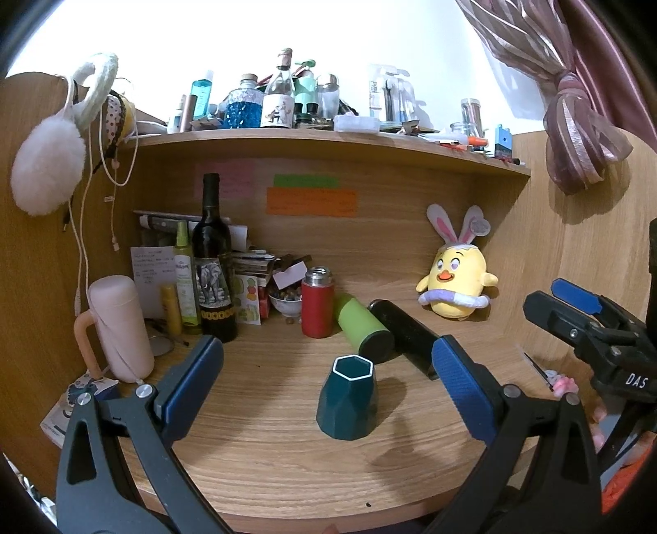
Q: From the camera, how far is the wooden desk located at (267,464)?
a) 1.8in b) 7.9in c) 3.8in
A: b) 7.9in
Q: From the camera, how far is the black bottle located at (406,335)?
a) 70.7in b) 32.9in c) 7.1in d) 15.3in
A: d) 15.3in
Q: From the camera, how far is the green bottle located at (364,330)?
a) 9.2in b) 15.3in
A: b) 15.3in
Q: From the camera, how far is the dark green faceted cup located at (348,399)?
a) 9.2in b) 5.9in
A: a) 9.2in
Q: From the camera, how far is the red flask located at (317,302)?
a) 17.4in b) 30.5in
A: a) 17.4in
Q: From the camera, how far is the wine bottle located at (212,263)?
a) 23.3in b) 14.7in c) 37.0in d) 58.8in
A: b) 14.7in
